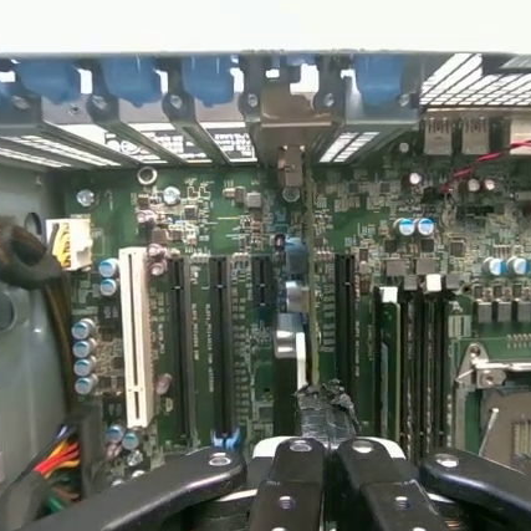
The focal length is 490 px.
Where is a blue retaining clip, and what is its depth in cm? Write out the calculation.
Position in the image: (132, 78)
Edge pixels: (105, 82), (159, 82)
Apparent span = 159 - 105 = 54 px
Actual span ≈ 1.3 cm
Distance = focal length · actual span / apparent span = 490 · 1.3 / 54 = 11.8 cm
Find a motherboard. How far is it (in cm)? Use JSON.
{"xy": [450, 301], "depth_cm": 24.6}
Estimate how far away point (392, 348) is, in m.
0.225
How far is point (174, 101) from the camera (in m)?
0.129
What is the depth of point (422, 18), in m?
0.091
